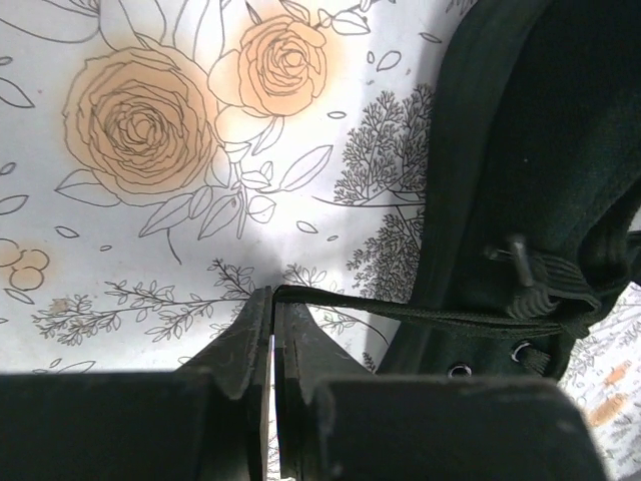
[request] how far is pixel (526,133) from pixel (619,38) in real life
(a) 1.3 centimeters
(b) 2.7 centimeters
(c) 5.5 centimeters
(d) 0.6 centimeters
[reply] b
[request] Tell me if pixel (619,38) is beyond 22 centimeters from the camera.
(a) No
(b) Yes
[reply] a
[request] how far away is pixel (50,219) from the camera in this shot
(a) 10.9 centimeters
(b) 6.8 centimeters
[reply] a
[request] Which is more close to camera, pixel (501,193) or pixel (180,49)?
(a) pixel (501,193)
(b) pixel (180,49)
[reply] b
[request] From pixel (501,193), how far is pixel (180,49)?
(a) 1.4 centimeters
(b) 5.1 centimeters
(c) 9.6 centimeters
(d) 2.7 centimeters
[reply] c
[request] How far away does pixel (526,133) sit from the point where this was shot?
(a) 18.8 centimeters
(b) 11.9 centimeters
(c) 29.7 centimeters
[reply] b
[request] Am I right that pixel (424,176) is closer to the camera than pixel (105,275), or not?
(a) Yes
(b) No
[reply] b
